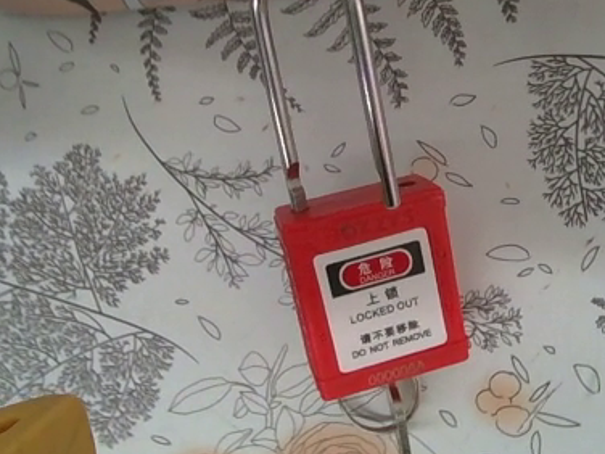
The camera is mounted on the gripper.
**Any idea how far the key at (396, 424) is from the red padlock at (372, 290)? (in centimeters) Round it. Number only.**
5

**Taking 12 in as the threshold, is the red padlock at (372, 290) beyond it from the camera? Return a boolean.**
False

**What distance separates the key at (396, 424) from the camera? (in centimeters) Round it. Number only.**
18

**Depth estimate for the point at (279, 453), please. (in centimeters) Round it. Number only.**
19

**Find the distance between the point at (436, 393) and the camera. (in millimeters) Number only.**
175

